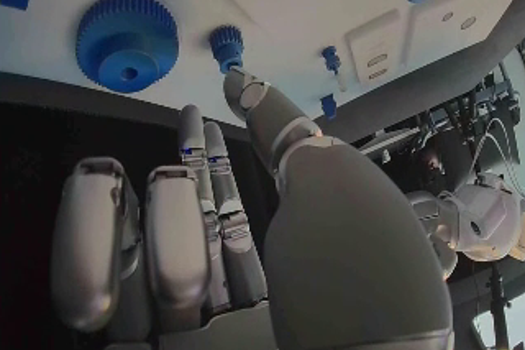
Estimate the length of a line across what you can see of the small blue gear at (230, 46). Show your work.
Real size ≈ 2.0 cm
Edge pixels: (212, 53), (242, 43)
Size in pixels = √((242 − 212)² + (53 − 43)²) = 32 px
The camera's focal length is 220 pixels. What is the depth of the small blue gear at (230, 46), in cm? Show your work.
Depth = focal length × real size / size in pixels = 220 × 2.0 / 32 = 13.8 cm
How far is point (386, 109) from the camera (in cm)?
44.7
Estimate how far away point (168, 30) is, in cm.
10.3
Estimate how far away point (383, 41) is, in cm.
18.4
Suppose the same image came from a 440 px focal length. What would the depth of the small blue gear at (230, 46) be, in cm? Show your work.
Depth = focal length × real size / size in pixels = 440 × 2.0 / 32 = 27.5 cm
